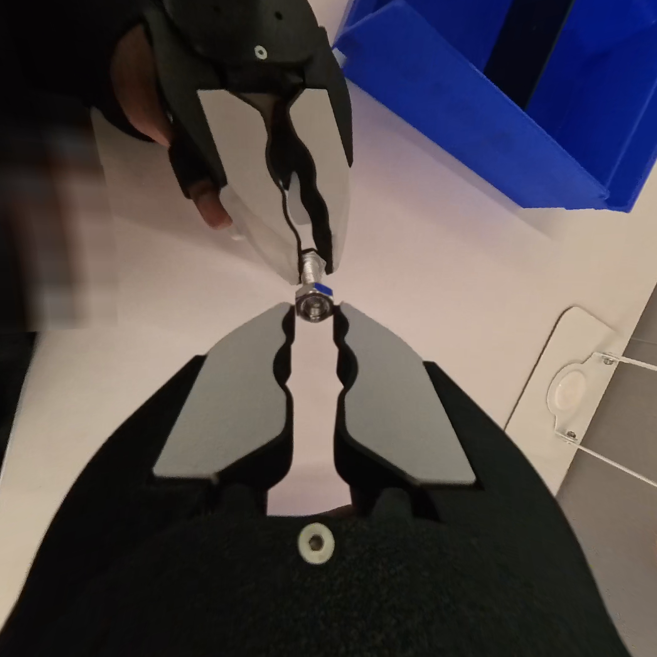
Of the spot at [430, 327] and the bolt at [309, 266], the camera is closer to the bolt at [309, 266].
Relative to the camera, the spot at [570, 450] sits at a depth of 54.1 cm.
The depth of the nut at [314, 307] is 13.6 cm.
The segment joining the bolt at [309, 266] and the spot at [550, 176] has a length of 26.6 cm.
